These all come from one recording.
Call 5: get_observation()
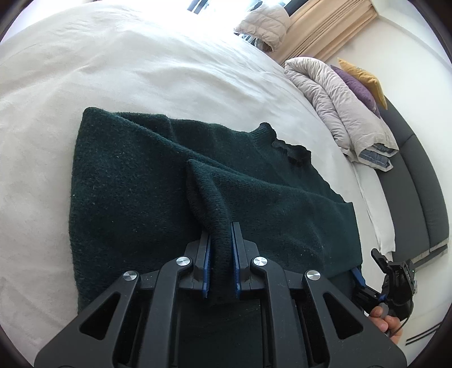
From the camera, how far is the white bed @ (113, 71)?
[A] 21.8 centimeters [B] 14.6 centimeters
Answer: [B]
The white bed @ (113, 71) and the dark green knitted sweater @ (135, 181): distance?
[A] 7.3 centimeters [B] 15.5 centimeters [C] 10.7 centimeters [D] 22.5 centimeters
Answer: [B]
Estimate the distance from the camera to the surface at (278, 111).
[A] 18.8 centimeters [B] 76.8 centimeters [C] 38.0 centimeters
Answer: [C]
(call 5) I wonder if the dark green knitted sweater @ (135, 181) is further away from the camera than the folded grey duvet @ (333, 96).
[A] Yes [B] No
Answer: [B]
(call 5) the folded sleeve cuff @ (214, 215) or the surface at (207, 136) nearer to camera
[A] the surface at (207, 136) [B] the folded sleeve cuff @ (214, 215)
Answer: [B]
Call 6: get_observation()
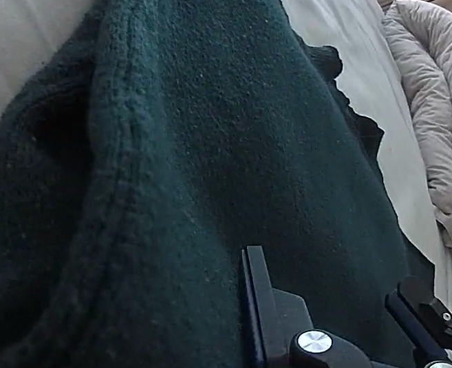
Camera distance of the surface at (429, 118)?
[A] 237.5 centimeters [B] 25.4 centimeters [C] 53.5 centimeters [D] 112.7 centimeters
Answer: [D]
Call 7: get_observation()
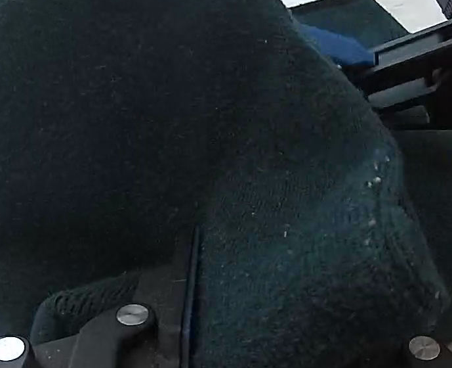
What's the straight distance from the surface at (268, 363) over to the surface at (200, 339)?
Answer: 1.7 centimeters.
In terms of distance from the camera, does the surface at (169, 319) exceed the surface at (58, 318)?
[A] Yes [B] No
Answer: [B]
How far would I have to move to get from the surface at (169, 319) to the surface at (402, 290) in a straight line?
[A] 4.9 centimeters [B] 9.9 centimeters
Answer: [A]
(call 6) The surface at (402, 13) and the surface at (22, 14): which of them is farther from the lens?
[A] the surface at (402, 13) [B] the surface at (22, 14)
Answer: [A]
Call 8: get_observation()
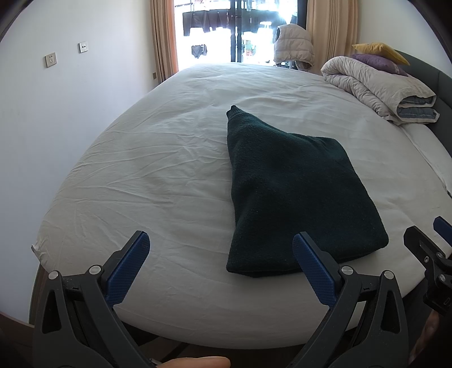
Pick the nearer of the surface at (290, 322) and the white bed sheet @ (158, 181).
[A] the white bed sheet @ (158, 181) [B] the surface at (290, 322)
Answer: [B]
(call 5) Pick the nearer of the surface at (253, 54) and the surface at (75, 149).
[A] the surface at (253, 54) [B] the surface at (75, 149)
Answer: [B]
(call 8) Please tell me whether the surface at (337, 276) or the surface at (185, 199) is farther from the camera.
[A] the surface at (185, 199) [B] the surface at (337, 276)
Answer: [A]
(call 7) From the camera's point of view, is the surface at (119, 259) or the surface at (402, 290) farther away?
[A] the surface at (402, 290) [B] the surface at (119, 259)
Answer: [B]
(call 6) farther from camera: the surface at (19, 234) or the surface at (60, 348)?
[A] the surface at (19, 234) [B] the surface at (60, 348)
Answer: [A]
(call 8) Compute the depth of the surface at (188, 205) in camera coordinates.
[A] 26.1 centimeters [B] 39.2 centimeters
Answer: [A]
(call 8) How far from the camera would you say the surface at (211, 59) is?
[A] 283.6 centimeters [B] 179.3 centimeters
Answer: [A]
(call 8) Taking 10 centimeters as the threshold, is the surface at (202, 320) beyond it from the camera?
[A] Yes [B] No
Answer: [A]
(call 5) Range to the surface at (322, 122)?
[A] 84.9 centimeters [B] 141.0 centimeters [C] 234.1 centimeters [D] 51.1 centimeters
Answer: [A]
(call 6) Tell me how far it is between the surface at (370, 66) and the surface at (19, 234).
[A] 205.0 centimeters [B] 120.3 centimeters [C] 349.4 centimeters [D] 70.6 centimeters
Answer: [D]
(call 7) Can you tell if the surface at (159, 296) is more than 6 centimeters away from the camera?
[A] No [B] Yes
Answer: [B]
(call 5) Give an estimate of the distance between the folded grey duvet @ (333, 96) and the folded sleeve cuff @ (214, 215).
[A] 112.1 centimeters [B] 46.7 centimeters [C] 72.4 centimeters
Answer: [A]
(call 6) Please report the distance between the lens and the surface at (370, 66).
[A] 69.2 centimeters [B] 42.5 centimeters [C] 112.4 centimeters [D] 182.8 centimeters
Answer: [A]
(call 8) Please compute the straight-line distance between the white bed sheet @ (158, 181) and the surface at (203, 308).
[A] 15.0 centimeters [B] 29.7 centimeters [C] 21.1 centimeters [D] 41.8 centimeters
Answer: [C]
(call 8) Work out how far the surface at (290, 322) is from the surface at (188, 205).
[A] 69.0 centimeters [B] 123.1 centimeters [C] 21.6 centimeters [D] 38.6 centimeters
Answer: [C]
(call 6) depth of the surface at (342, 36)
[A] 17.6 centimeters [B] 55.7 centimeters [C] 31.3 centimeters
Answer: [B]
